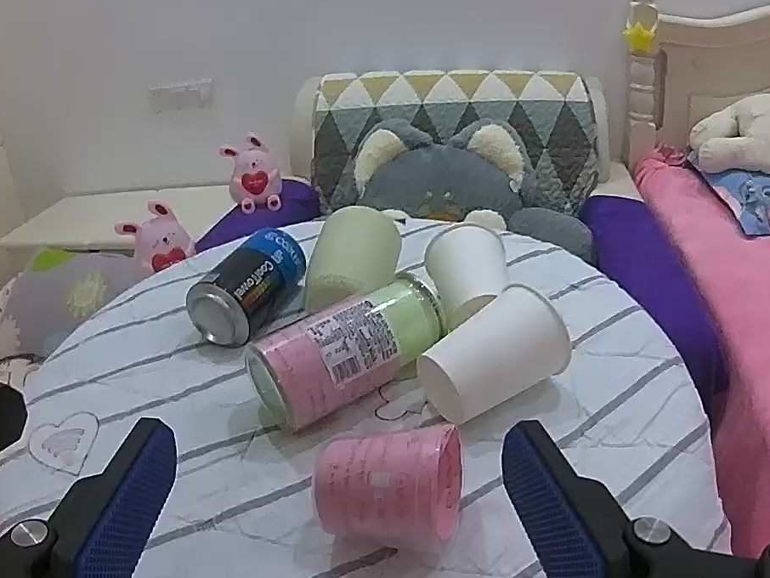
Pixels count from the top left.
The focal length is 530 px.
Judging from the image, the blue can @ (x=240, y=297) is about 12.0 centimeters long.
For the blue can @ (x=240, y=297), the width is 6.4 centimeters.
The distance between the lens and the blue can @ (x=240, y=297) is 41.2 centimeters.
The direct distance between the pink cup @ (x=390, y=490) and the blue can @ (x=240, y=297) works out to 22.5 centimeters.
